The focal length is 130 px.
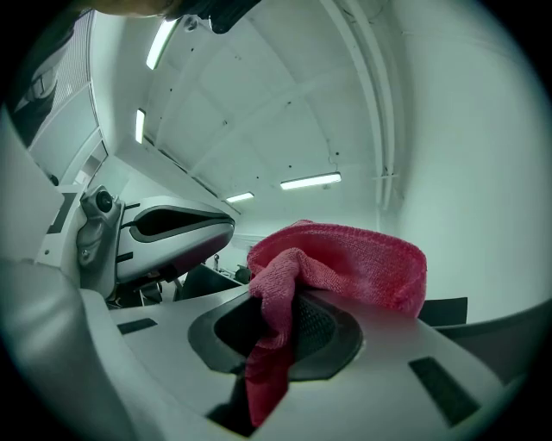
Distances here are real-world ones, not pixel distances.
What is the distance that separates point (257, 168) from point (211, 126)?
4.290 ft

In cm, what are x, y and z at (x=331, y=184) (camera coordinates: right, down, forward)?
(100.1, -66.2, 227.5)

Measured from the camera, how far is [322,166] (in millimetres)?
2342

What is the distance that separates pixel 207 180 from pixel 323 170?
3406 millimetres

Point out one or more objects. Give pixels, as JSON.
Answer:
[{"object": "pink cloth", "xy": [345, 263]}]

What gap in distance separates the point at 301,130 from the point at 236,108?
111.1 centimetres

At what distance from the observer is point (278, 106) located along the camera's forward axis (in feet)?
5.037

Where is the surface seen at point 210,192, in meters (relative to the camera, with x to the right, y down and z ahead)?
(-2.302, -0.963, 4.162)

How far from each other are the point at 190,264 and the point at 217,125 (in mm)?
2844

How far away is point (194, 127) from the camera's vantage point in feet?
6.913

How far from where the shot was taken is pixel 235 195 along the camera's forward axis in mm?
3240

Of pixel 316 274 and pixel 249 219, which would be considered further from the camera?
pixel 249 219

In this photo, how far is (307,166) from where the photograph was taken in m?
2.456

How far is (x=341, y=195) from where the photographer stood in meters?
2.703

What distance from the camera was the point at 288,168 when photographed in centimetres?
263.8

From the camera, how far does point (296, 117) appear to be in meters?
1.640

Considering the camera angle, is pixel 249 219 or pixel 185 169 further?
pixel 249 219
